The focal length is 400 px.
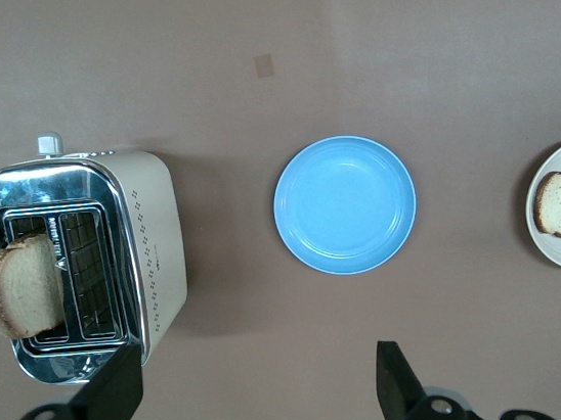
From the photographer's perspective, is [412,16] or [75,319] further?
[412,16]

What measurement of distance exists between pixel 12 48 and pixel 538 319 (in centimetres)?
87.0

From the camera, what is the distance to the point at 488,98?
21.39 inches

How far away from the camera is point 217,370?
2.093ft

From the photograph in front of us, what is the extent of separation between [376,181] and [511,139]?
0.661 feet

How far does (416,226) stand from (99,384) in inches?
20.74

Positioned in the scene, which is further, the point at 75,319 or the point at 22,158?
the point at 22,158

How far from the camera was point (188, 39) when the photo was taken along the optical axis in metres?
0.541

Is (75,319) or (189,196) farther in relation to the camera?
(189,196)

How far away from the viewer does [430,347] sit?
0.618 metres

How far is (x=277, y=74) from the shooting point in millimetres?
546

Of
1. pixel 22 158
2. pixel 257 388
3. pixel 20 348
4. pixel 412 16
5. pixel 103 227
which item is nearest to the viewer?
pixel 103 227

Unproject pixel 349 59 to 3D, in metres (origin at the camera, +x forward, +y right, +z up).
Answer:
(0.540, 0.095, 0.208)

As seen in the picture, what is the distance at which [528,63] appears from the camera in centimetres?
53.2

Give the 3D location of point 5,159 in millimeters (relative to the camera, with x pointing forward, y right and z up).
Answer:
(583, -404, 74)

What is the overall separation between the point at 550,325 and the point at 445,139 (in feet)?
1.102

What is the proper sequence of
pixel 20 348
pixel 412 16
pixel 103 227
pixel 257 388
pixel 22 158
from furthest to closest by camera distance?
1. pixel 257 388
2. pixel 22 158
3. pixel 412 16
4. pixel 20 348
5. pixel 103 227

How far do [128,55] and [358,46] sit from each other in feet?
1.050

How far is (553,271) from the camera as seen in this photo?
1.927 ft

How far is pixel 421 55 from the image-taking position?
21.09 inches

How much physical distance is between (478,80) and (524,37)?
3.22 inches

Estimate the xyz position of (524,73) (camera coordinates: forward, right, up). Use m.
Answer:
(0.535, 0.338, 0.190)

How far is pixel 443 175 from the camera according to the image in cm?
56.6
